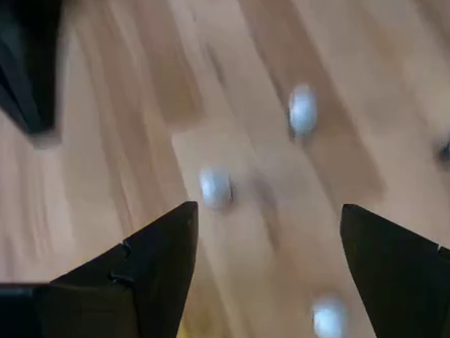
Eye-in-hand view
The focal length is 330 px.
Distance from the end of the fingers to the small bottle at (214, 177), please. Answer: around 3.8 inches
